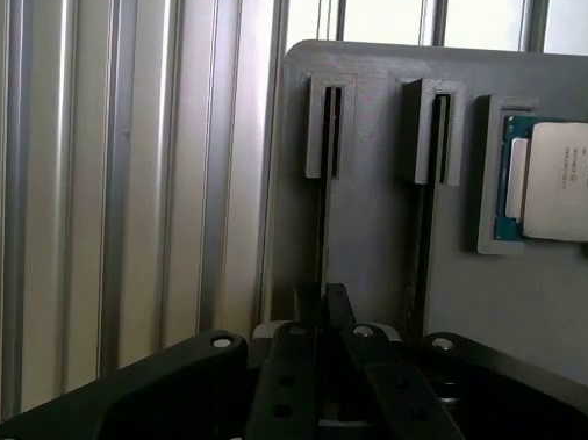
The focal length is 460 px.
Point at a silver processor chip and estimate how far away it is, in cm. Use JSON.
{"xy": [579, 178], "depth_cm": 15.9}
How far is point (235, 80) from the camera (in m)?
0.18
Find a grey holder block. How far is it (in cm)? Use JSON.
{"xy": [504, 106], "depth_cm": 16.0}
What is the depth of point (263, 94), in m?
0.18
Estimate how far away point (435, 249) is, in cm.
17.4
